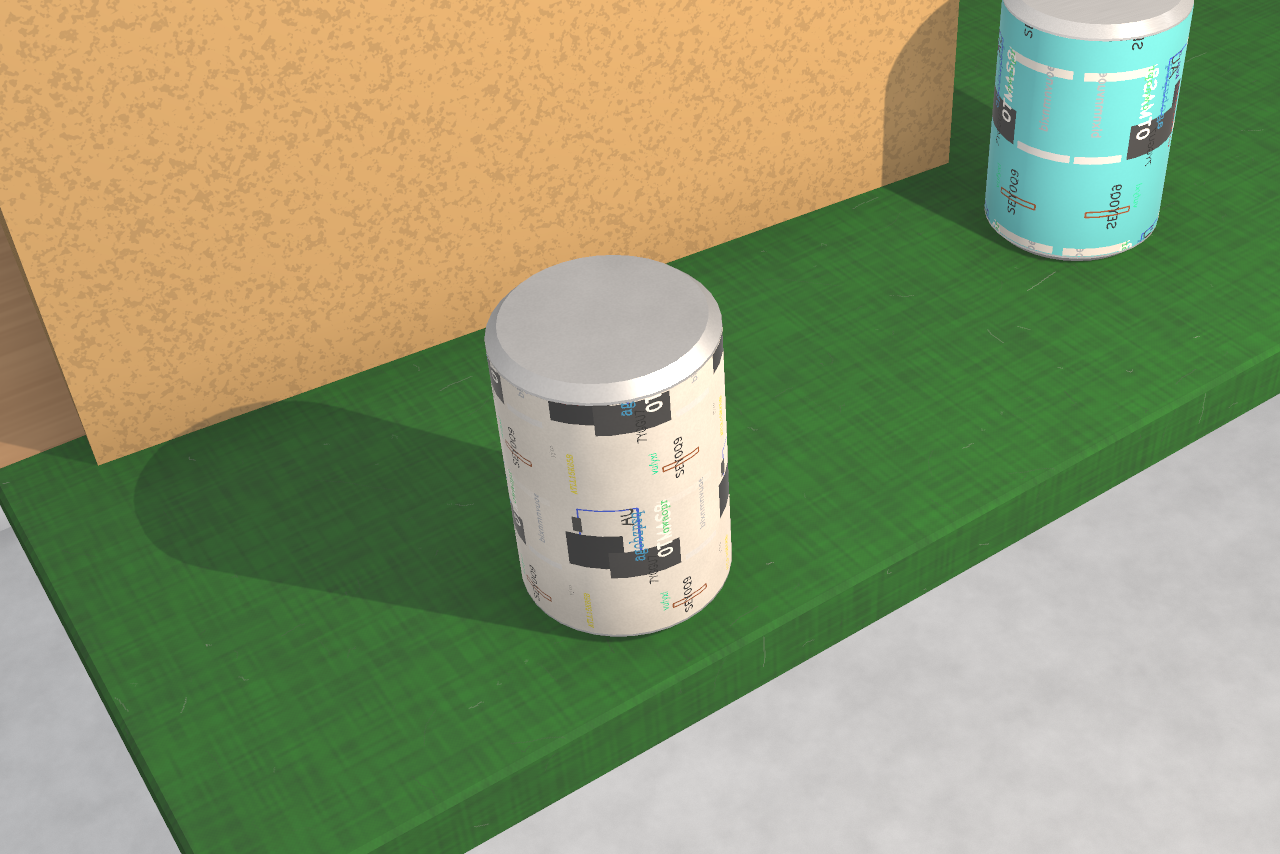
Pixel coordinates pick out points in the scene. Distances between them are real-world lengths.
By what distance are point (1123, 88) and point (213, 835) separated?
0.432m

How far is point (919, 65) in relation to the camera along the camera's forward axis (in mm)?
722

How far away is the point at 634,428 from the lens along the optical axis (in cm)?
49.1

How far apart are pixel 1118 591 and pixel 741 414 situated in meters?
1.066

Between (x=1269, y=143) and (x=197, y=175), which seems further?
(x=1269, y=143)

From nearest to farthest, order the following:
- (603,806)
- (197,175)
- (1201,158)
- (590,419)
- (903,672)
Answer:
1. (590,419)
2. (197,175)
3. (1201,158)
4. (603,806)
5. (903,672)

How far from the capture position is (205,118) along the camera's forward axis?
1.900 ft

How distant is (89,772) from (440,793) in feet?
3.666

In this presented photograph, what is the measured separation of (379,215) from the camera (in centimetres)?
63.5

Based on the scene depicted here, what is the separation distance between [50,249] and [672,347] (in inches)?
9.33

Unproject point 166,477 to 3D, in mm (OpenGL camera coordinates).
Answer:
(-182, -19, -632)

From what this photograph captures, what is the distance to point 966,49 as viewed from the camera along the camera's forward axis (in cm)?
84.4

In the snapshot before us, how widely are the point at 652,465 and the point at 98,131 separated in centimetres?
22.9

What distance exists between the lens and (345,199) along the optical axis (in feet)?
2.048

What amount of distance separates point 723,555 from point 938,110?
0.284 meters

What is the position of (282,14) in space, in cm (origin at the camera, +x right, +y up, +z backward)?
(-12.4, 14.3, -57.0)

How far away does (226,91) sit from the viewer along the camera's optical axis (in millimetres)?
577

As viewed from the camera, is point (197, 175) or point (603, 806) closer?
point (197, 175)

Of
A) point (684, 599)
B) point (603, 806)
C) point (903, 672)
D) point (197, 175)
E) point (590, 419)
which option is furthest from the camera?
point (903, 672)

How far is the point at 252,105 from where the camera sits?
585mm

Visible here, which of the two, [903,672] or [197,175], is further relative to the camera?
[903,672]

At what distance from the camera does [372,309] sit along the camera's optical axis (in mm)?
659

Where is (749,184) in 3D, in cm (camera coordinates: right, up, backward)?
(4.8, 10.5, -71.5)
